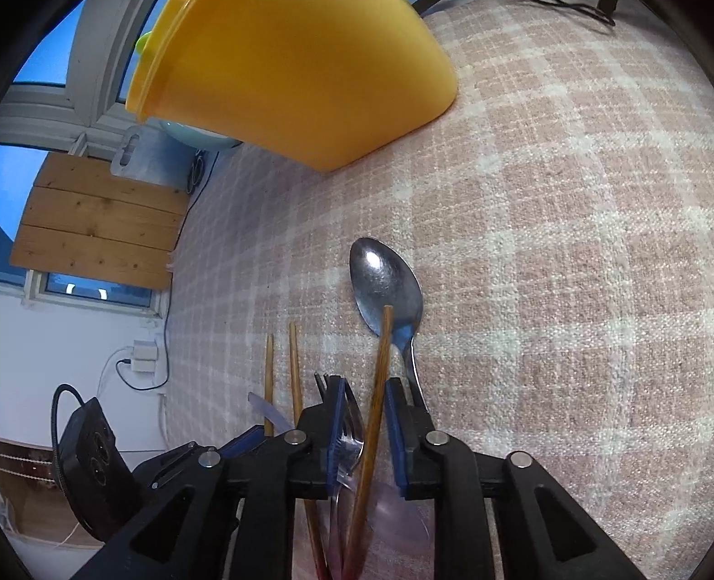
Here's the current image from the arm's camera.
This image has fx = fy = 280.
<question>distance camera the point at (552, 260)</question>
<answer>8.7cm</answer>
<question>distance camera the point at (203, 506)</question>
<answer>4.5cm</answer>
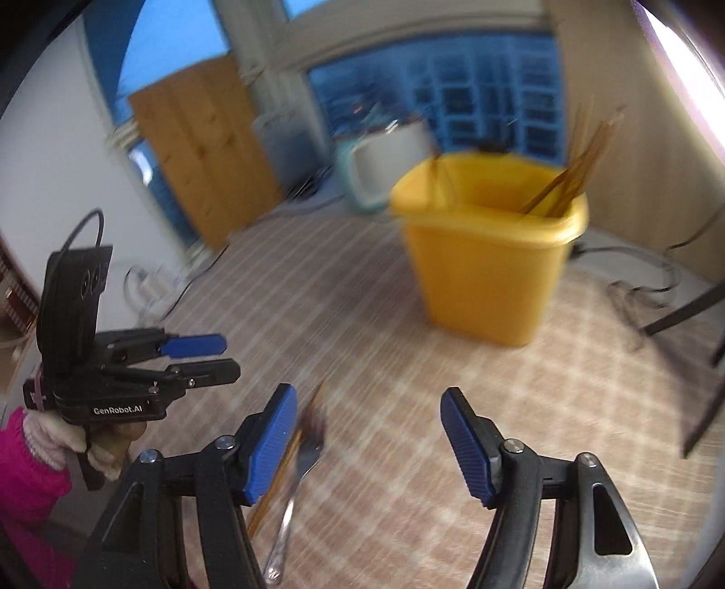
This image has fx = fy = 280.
<question>distance camera the point at (187, 315)</question>
<answer>43.5cm</answer>
<question>distance camera the point at (263, 476)</question>
<answer>6.9cm</answer>
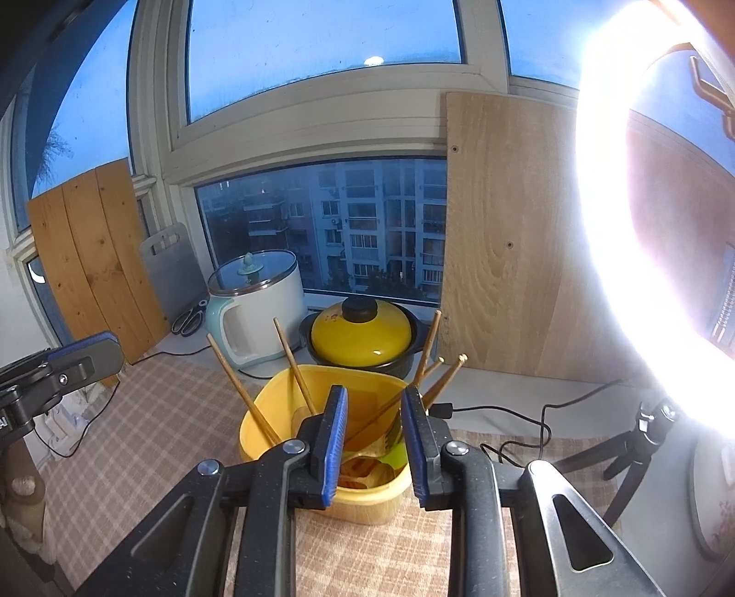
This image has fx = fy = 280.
<question>distance camera the point at (546, 394)</question>
<answer>37.5cm</answer>
<question>distance camera the point at (299, 363)</question>
<answer>47.7cm</answer>
